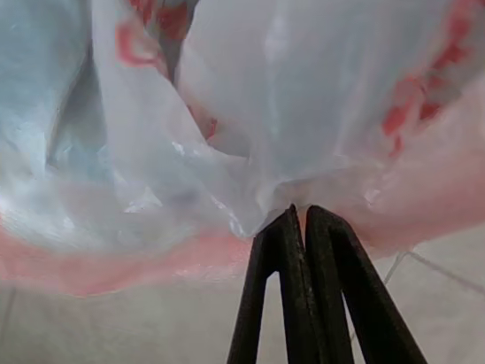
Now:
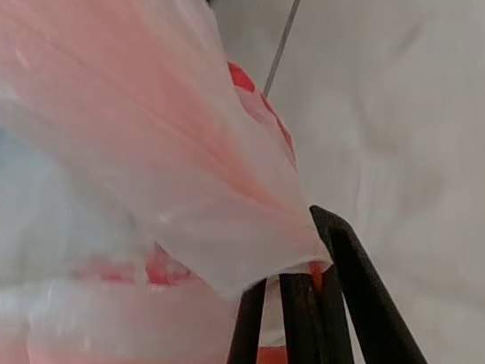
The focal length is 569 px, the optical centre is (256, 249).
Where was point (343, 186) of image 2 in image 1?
out of view
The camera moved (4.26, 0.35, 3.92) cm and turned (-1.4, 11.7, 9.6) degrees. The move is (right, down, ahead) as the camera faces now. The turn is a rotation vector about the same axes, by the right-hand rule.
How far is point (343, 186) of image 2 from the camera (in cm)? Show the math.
In image 1: out of view, so can't triangulate
Estimated depth ≈ 38.2 cm
